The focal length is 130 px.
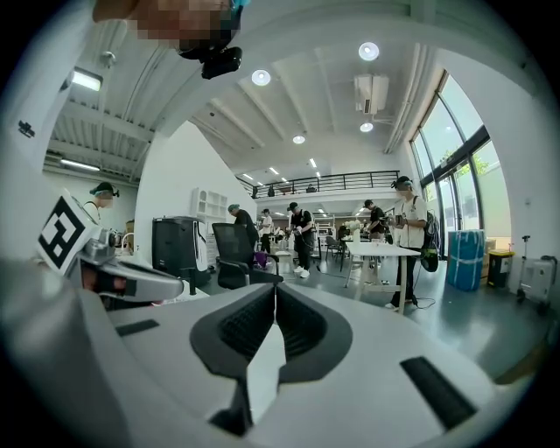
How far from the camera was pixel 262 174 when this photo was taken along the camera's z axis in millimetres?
8023

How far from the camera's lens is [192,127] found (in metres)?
2.598

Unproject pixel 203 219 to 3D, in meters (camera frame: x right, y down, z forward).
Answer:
(-1.837, -0.015, 2.894)

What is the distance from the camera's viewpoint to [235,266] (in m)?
0.947

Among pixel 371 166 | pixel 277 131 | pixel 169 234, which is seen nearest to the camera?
pixel 169 234

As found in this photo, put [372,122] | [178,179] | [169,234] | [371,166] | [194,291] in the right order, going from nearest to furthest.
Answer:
[194,291] → [169,234] → [178,179] → [372,122] → [371,166]

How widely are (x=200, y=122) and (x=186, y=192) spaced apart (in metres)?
4.579

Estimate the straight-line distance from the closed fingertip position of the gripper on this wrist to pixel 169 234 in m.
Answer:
1.934

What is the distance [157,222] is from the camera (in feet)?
4.674

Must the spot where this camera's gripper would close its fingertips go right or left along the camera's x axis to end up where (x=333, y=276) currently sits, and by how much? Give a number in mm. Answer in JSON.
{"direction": "right", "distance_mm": 1030}

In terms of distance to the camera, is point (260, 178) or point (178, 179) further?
point (260, 178)

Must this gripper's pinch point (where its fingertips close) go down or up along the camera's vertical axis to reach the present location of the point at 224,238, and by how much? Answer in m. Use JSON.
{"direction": "down", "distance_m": 0.126}

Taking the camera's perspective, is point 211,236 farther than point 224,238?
Yes

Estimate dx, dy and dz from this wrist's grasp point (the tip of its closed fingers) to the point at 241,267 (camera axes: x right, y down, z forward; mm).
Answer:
(-284, 299, 818)

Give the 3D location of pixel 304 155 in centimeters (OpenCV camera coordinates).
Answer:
(122.6, -321.5, 612.3)

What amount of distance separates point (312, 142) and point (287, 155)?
1.443 metres

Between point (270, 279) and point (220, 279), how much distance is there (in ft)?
1.486

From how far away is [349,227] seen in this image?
4.202 feet

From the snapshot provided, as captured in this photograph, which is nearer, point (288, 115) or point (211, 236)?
point (211, 236)

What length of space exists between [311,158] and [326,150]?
0.839m

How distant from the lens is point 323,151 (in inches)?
224.21

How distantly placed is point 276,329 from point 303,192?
609.2cm

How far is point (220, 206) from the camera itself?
3.415m

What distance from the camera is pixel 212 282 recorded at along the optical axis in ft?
6.277

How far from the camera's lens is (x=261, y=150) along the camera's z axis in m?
6.879

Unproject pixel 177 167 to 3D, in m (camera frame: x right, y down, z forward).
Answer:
(-2.199, -1.117, 2.285)

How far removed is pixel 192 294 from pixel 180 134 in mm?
3418
